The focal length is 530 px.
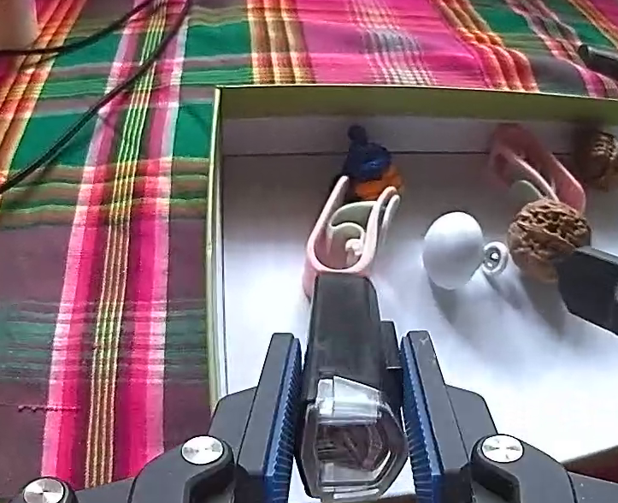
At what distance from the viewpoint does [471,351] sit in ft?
0.54

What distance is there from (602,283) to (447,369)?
0.06m

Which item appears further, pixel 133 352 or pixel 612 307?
pixel 133 352

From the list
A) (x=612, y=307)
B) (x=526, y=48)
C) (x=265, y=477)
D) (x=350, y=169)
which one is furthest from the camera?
(x=526, y=48)

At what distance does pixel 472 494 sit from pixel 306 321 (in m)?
0.10

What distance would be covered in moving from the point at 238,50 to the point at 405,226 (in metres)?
0.14

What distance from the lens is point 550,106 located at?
0.20 m

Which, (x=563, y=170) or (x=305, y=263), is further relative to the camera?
(x=563, y=170)

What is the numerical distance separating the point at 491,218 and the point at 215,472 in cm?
15.9

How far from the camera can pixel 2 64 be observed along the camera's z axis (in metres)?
0.25

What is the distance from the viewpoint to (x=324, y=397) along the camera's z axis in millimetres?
100

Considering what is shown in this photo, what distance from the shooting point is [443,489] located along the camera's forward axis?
2.87 inches

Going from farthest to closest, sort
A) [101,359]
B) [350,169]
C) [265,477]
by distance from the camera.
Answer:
[350,169]
[101,359]
[265,477]

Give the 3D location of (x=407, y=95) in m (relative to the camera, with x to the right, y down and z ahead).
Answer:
(0.038, -0.060, 0.194)

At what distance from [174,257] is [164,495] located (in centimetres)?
11.9

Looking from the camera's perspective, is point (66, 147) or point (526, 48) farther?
point (526, 48)

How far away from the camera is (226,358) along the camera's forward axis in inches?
6.20

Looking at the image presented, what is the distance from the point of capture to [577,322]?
17.5cm

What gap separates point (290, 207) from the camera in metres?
0.20

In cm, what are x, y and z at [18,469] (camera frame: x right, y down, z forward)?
(-8.8, 6.6, 13.1)

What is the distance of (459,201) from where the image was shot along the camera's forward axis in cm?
20.5

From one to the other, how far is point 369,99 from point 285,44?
3.82 inches

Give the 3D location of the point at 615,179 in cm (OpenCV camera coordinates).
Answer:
(13.5, -3.0, 20.3)
